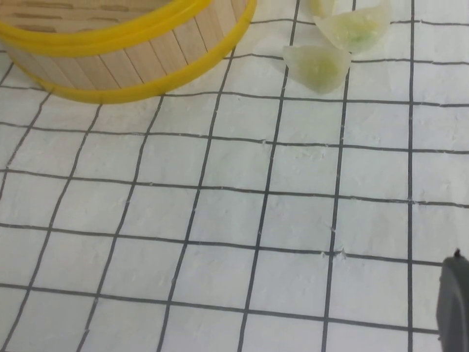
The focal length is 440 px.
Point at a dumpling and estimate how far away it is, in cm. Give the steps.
Location: (318, 64)
Edges: (288, 67), (347, 72)
Apparent size = √((347 − 288)² + (72 − 67)²) = 59 px
True size ≈ 4.7 cm
Depth = focal length × true size ÷ apparent size = 440 × 4.7 ÷ 59 = 35.1 cm
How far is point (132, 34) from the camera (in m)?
0.300
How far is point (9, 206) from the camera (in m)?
0.316
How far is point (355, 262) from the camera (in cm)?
27.3
